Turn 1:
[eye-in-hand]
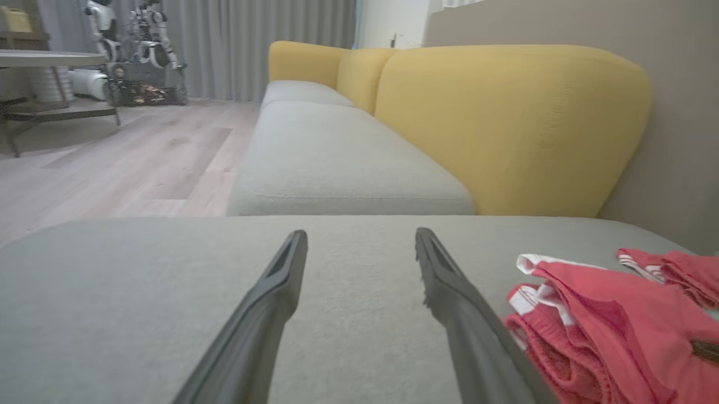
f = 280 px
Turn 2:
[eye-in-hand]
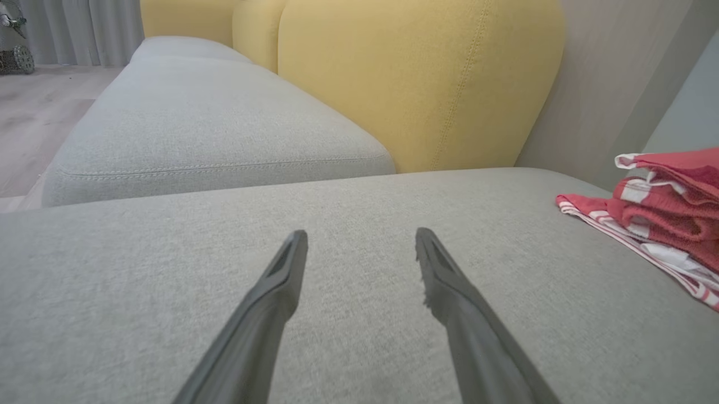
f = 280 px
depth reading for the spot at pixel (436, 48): 50 cm
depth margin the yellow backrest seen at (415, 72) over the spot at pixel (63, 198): 23 cm
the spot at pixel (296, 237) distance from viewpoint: 10 cm
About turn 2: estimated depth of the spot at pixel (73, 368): 11 cm
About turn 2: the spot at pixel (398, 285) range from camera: 18 cm
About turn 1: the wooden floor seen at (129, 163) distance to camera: 135 cm
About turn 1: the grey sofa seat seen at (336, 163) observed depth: 63 cm
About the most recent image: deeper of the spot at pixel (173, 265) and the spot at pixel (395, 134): The spot at pixel (395, 134)
